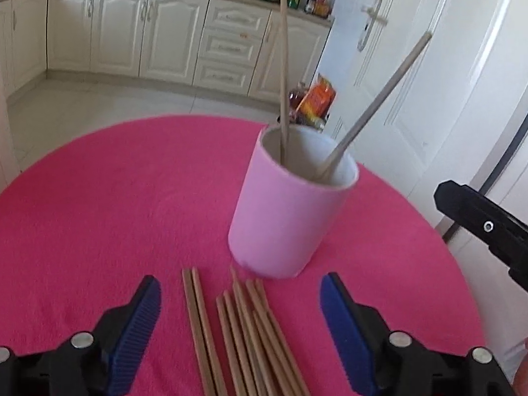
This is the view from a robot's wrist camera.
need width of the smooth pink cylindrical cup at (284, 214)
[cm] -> 6.7 centimetres.
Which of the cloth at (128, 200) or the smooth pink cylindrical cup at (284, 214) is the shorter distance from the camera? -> The smooth pink cylindrical cup.
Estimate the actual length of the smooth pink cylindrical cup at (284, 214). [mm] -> 118 millimetres.
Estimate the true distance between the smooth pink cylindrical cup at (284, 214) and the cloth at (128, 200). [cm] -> 14.0 centimetres.
